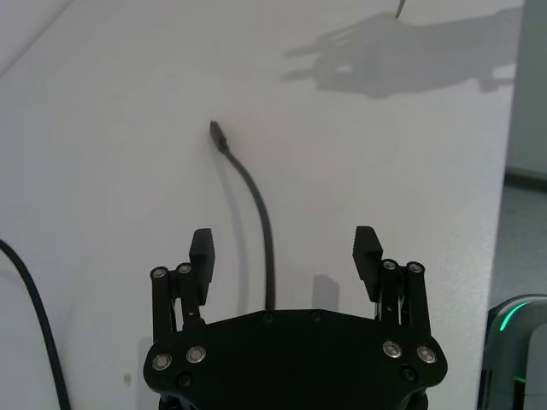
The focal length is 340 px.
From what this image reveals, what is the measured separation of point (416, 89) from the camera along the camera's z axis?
0.837 feet

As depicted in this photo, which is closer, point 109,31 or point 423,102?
point 423,102

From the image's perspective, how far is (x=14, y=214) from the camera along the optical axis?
267mm

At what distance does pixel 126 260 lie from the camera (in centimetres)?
22.7

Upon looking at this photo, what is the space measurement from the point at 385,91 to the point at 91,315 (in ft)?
0.855

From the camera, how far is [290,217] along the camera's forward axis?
222 mm

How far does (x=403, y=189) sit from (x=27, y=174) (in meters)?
0.308

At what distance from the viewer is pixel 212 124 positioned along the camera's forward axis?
10.88 inches

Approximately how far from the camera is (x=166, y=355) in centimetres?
10.0

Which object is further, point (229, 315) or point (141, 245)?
point (141, 245)

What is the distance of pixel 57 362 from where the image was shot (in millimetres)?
196

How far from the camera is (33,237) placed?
25.2cm

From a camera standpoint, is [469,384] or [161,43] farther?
[161,43]

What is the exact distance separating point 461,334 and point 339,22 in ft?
0.934

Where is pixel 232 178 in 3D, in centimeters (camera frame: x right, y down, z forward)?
(-2.9, -2.1, 24.8)

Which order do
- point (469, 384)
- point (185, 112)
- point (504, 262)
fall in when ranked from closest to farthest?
point (469, 384), point (185, 112), point (504, 262)

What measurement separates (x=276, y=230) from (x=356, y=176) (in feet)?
0.214

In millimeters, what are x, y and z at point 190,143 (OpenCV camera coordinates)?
(-67, -51, 274)

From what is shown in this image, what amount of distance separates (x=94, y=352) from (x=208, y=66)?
25.8 centimetres

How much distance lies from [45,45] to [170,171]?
30.0 cm

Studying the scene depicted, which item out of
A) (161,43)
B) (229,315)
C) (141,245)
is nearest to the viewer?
(229,315)

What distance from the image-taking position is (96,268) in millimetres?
228

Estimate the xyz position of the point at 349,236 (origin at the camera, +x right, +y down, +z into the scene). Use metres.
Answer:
(0.047, 0.018, 0.206)
